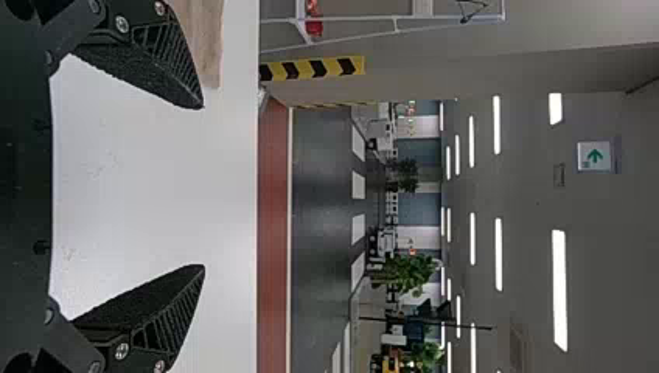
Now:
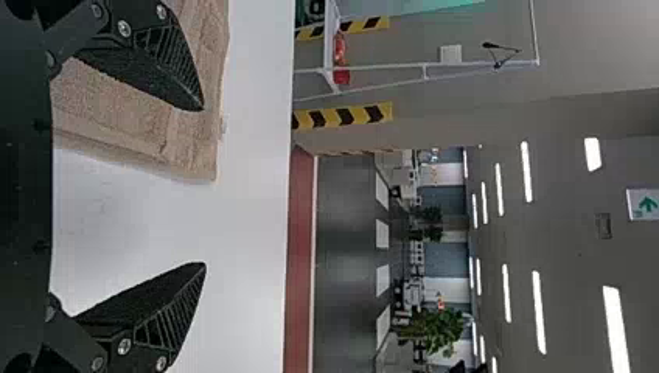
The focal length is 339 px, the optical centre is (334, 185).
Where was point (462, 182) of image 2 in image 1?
[437, 135]
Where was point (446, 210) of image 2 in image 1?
[422, 162]
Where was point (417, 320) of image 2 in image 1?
[389, 266]
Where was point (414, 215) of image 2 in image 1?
[390, 167]
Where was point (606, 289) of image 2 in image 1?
[555, 233]
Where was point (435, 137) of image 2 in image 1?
[409, 90]
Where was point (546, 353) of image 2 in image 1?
[502, 290]
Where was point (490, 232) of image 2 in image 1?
[460, 183]
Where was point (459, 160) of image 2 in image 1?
[435, 113]
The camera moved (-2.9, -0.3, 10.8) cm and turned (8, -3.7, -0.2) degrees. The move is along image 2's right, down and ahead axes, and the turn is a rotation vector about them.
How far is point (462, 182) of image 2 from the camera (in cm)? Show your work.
Same point in image 1: (437, 135)
Lens distortion: small
Corrected for the turn = (437, 135) rotated by (-8, 3.7, 0.2) degrees = (460, 183)
Shift in x = 460 − 462 = -2 px, too small to triangulate
Depth by eye ≈ 1213.4 cm
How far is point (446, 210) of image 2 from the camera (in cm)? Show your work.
Same point in image 1: (422, 162)
Lens distortion: small
Corrected for the turn = (422, 162) rotated by (-8, 3.7, 0.2) degrees = (446, 210)
Shift in x = 446 − 446 = 0 px, too small to triangulate
Depth by eye ≈ 1266.6 cm
